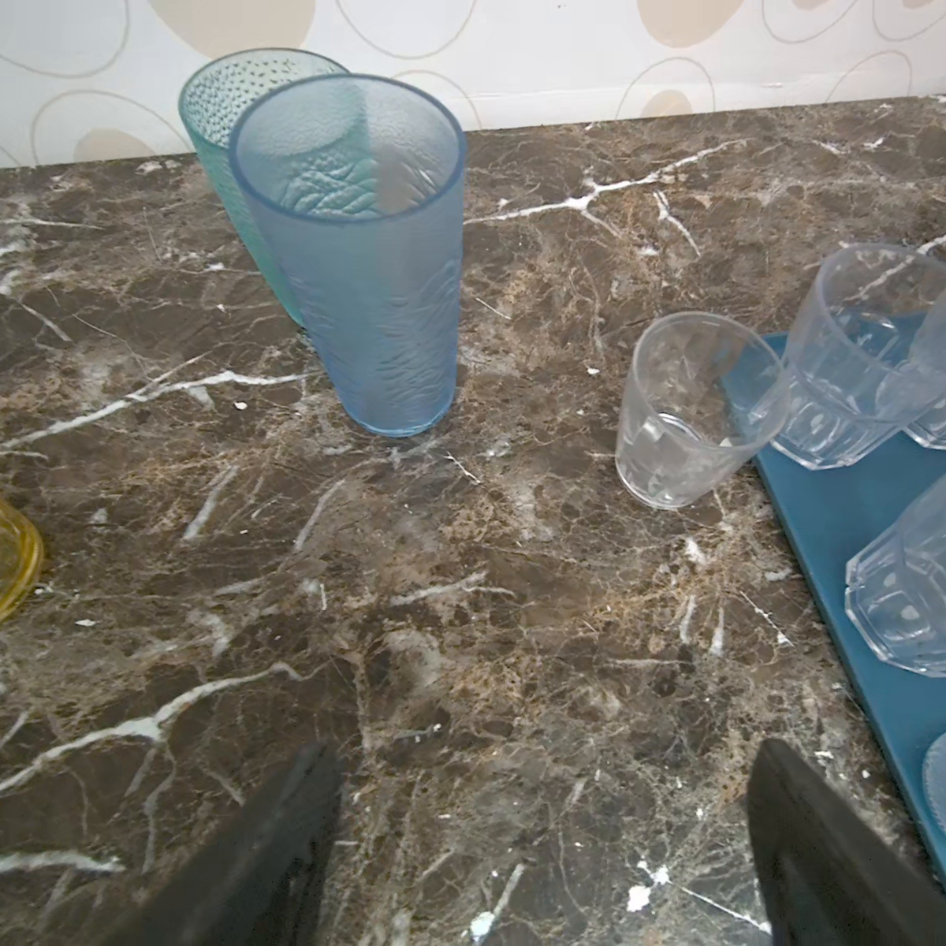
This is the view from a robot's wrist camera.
<question>Would the blue tray at pixel (847,500) mostly fit inside a crop of the image's right half?</question>
<answer>yes</answer>
<question>Seen from the wrist camera, should the robot steer its gripper right or left to retreat from the teal tumbler at pixel (217,93)?</question>
<answer>right</answer>
<question>From the camera's view, which side of the blue tumbler at pixel (348,152), right or left, is farther from the gripper?</question>
<answer>left</answer>
